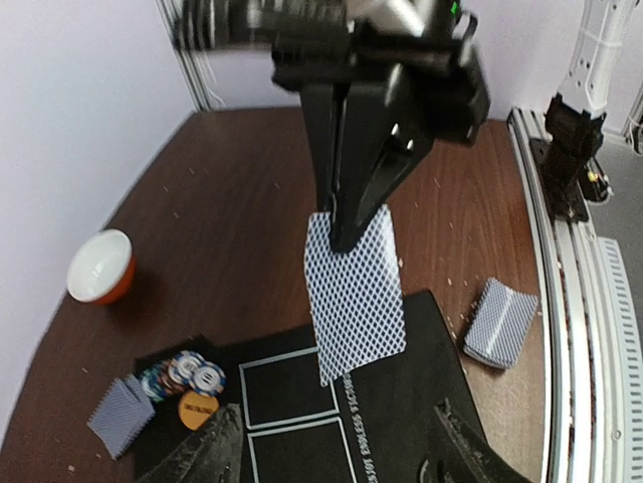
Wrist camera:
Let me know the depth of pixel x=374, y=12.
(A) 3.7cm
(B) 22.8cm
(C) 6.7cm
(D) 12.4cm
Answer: (D) 12.4cm
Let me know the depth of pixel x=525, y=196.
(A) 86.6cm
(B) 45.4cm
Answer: (B) 45.4cm
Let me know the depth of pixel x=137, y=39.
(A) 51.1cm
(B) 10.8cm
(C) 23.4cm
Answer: (A) 51.1cm
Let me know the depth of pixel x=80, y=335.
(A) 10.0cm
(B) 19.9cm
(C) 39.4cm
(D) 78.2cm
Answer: (C) 39.4cm
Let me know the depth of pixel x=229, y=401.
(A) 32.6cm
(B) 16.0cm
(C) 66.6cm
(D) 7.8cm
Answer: (A) 32.6cm
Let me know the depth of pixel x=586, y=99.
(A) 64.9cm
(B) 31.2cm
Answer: (B) 31.2cm
